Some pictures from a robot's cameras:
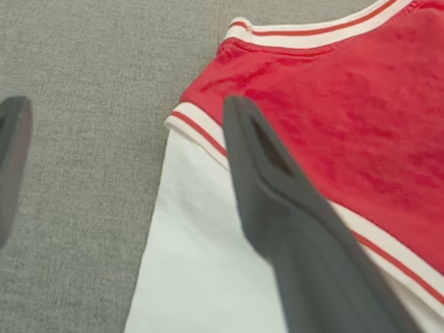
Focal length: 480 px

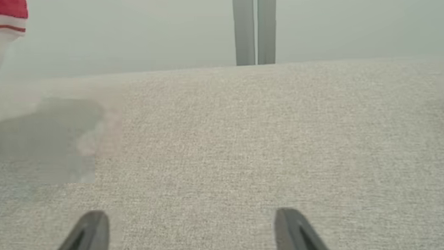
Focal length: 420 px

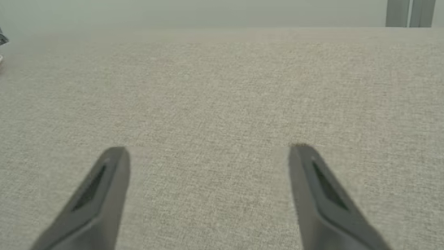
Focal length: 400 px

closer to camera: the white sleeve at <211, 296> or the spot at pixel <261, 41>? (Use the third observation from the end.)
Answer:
The white sleeve at <211, 296>
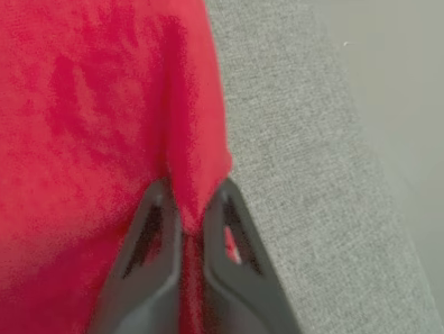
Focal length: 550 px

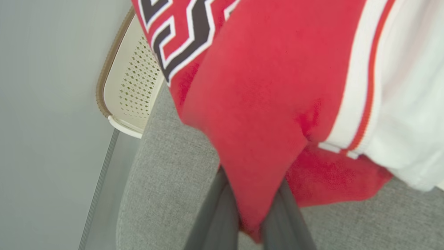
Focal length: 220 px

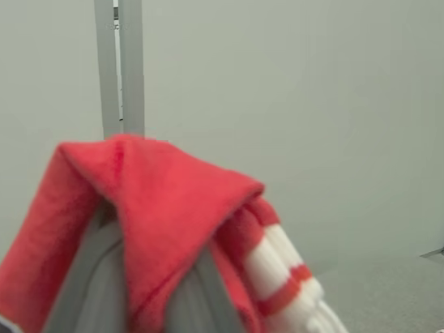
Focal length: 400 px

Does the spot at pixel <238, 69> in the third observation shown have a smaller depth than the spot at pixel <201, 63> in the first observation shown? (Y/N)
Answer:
N
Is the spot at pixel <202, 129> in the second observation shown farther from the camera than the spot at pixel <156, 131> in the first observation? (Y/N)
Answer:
Y
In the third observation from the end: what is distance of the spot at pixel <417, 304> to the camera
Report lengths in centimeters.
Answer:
About 21.9 cm
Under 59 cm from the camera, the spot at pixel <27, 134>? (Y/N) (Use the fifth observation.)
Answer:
Y
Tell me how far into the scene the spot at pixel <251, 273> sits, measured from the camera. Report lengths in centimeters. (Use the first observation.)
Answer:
About 21.3 cm
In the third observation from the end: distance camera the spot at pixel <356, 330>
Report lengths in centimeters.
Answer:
About 19.7 cm
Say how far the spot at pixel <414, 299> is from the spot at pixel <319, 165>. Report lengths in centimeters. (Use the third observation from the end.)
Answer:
About 6.5 cm
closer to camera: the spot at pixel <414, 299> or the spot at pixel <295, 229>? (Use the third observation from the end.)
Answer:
The spot at pixel <295, 229>
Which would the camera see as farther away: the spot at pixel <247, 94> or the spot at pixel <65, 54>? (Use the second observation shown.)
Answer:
The spot at pixel <65, 54>
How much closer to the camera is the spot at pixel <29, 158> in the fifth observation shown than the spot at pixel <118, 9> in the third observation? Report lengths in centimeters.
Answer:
53.9 cm
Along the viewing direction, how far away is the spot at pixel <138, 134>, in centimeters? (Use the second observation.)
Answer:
About 37.3 cm
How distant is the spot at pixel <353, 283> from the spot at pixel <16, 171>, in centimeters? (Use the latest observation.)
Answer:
About 57.5 cm
